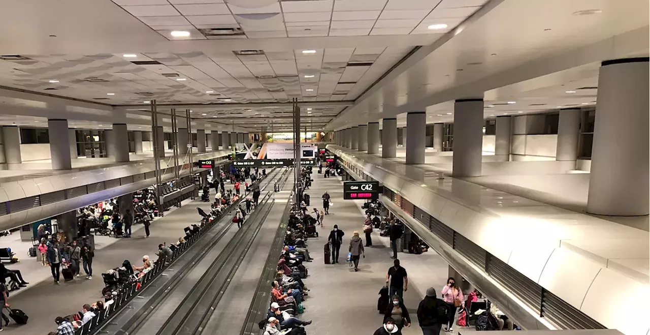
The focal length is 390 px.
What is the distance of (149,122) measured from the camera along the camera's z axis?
23391 millimetres

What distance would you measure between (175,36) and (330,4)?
2.44 meters

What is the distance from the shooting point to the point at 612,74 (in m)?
5.11

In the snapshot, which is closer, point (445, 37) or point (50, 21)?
point (50, 21)

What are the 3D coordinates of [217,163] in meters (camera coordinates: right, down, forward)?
(-7.43, -0.28, 27.02)

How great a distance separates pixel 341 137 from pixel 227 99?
34947mm

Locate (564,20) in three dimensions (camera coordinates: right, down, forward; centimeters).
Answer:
(241, -148, 393)

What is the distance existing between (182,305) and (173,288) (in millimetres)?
1117

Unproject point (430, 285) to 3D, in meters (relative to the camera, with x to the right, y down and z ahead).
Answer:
(3.18, 3.55, 11.79)

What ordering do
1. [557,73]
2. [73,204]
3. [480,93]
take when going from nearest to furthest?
[557,73] < [480,93] < [73,204]

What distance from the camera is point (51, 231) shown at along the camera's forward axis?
715 inches

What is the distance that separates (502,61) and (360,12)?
330 centimetres

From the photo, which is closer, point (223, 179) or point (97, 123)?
point (97, 123)

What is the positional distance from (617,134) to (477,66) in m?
2.50

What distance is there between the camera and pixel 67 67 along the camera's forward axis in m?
7.69

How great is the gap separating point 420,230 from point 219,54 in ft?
20.1

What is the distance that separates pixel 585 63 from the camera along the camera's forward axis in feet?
18.9

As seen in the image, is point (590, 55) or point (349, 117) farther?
point (349, 117)

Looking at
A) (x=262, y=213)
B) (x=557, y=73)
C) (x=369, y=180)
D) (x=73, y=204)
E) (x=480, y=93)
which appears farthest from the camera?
(x=262, y=213)

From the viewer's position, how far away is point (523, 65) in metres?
6.93

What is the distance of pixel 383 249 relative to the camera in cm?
1580

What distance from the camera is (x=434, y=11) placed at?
4.25 m

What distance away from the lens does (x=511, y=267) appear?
16.1 ft
